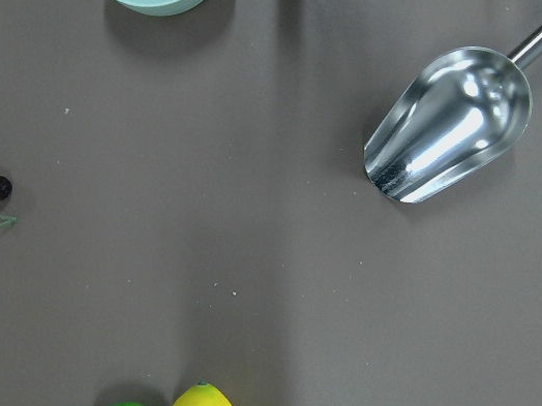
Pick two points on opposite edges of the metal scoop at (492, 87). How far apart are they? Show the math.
Physical size ≈ 8.7 cm
Edge pixels: (454, 49), (527, 122)
Apparent size = √((527 − 454)² + (122 − 49)²) = 103 px
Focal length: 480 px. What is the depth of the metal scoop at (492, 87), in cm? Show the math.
Depth = focal length × physical size ÷ apparent size = 480 × 8.7 ÷ 103 = 40.5 cm
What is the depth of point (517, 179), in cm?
43.0
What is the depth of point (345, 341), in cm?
42.6
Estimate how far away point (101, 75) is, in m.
0.483
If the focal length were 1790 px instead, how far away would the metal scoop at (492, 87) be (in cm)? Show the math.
Depth = focal length × physical size ÷ apparent size = 1790 × 8.7 ÷ 103 = 151.2 cm
